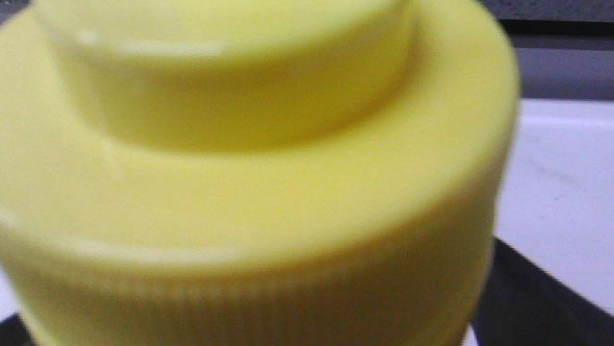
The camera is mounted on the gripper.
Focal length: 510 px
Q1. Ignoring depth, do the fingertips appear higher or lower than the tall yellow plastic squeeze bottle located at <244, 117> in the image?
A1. lower

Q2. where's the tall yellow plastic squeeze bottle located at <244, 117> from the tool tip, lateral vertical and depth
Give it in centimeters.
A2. 0.9 cm to the left, 5.2 cm up, 4.1 cm back

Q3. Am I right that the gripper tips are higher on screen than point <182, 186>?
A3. no

